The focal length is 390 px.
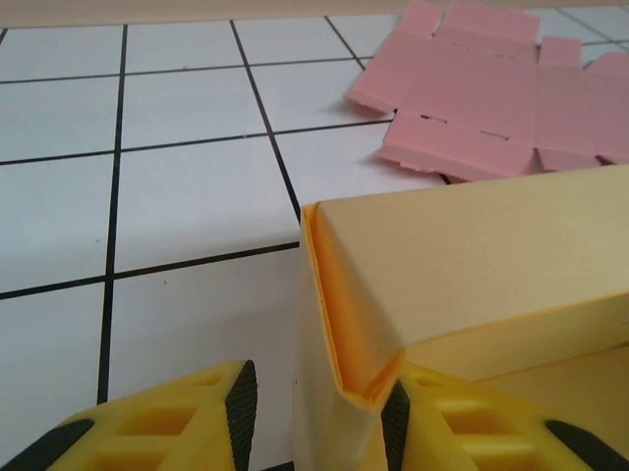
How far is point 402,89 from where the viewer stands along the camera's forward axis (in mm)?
315

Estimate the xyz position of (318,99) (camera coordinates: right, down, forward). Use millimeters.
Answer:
(5, -107, 302)

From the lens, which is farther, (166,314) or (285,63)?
(285,63)

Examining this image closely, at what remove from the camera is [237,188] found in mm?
231

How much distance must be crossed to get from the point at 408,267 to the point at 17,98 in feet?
1.058

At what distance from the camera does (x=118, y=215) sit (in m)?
0.211

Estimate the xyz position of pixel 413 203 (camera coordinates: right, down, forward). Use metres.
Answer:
(0.025, -0.008, 0.095)

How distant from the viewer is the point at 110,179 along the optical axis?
0.752ft

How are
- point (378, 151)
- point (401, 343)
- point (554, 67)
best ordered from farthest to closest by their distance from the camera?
1. point (554, 67)
2. point (378, 151)
3. point (401, 343)

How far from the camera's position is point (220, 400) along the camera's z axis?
71 millimetres

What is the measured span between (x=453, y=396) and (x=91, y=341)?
15.2 cm

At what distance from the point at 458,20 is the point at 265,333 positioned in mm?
408

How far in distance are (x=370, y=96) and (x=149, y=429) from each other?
0.917ft

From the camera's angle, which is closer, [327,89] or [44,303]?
[44,303]

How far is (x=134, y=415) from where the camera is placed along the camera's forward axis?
6.7 centimetres

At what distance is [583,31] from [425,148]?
32.7cm

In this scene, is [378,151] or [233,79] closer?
[378,151]

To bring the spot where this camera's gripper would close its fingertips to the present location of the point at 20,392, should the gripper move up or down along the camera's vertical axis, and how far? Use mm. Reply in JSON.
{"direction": "down", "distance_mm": 26}

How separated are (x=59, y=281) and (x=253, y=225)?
96mm

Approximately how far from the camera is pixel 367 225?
9.0 centimetres

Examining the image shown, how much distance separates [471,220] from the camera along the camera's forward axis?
9.1 cm

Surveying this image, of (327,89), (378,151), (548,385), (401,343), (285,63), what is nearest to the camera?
(401,343)

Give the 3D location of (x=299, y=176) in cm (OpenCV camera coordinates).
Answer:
(-0.8, -3.8, 24.2)

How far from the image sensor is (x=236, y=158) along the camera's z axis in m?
0.249

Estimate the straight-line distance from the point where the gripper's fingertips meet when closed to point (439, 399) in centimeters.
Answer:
3.2

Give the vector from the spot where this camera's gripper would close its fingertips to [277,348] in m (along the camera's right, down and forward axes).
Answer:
(-0.017, 0.014, 0.074)

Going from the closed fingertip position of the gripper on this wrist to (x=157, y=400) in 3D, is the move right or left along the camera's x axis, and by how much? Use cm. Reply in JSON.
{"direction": "left", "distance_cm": 3.0}
